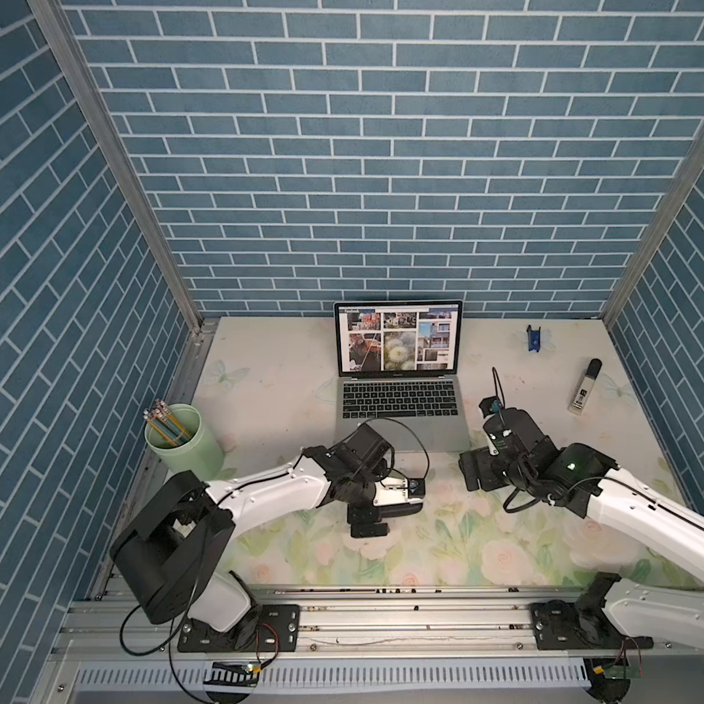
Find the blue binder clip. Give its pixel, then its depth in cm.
(534, 333), 118.1 cm
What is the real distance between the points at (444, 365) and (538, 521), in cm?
41.0
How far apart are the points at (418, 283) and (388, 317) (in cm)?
21.5
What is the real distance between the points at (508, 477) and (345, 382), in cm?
52.8
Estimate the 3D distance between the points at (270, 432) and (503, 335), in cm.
67.1
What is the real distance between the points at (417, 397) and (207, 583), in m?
0.666
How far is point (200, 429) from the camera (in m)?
0.834
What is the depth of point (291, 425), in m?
1.008
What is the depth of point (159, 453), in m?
0.826
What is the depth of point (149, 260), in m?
1.044
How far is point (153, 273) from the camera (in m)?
1.059
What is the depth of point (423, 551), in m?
0.847
